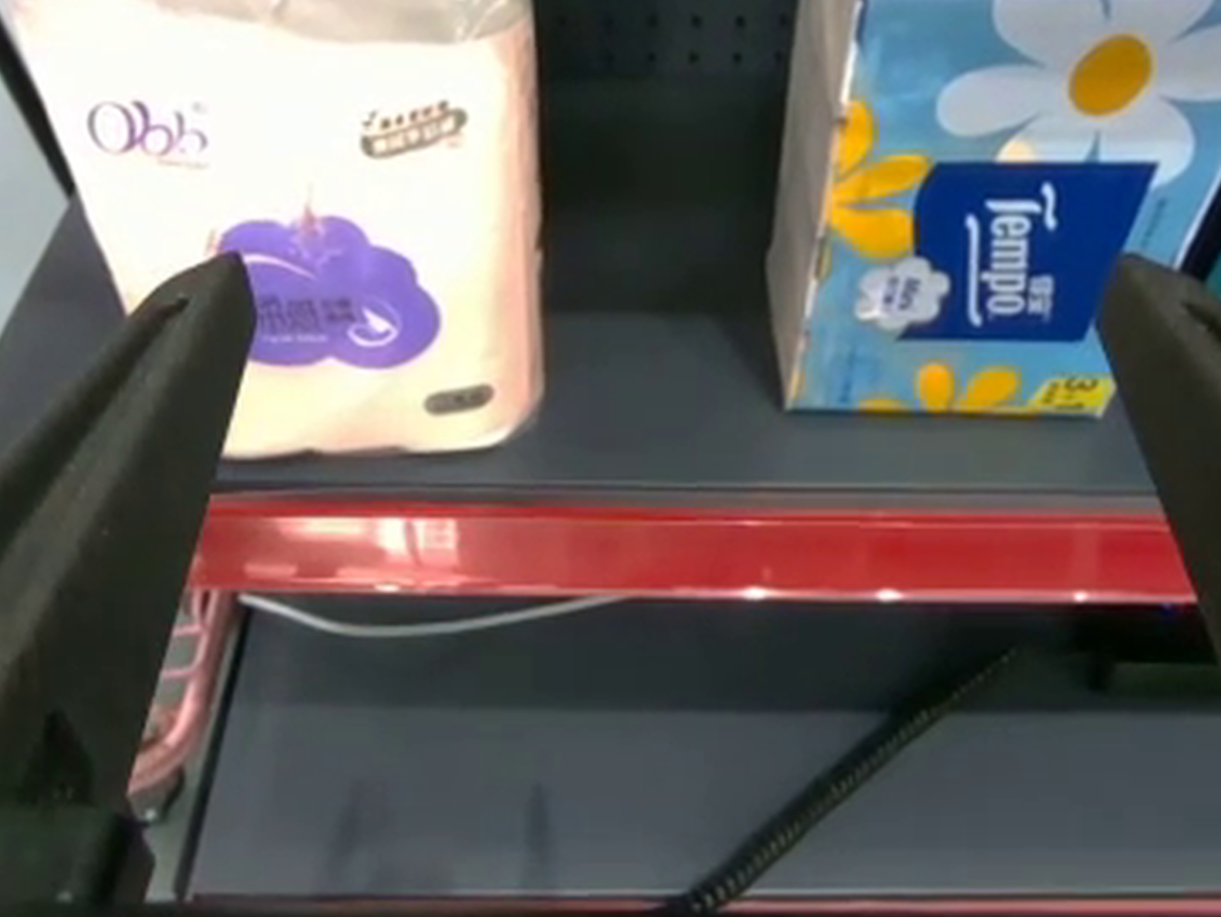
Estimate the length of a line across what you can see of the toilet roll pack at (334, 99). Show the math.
Actual span: about 15.0 cm
Opposite edges: (56, 126), (534, 81)
Span in pixels = sqrt((534 - 56)^2 + (126 - 81)^2) = 480 px
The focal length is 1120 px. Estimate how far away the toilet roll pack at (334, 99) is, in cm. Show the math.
Depth = focal length * actual span / span in pixels = 1120 * 15.0 / 480 = 35.0 cm
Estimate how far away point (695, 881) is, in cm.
70.5
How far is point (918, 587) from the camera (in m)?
0.43
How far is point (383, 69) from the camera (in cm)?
32.7
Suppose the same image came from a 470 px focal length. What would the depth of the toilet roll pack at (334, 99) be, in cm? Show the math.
Depth = focal length * actual span / span in pixels = 470 * 15.0 / 480 = 14.7 cm
